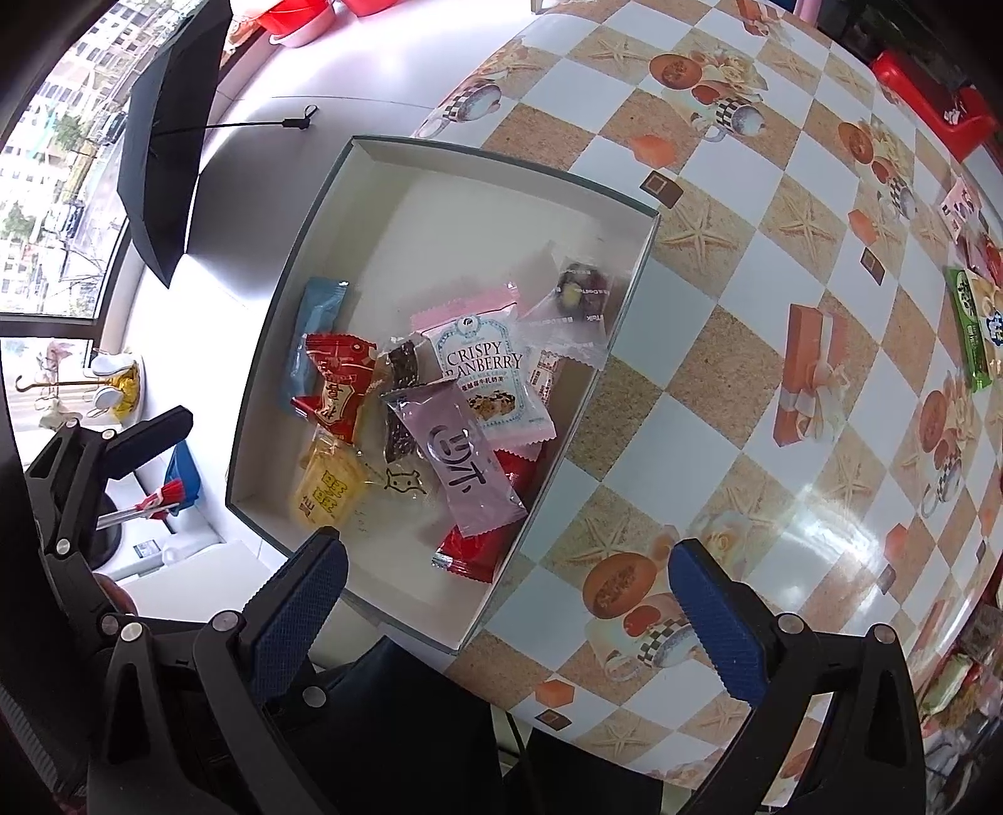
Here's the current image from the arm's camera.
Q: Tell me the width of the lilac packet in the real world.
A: 3.1 centimetres
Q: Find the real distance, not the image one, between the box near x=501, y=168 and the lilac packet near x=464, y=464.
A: 17.2 centimetres
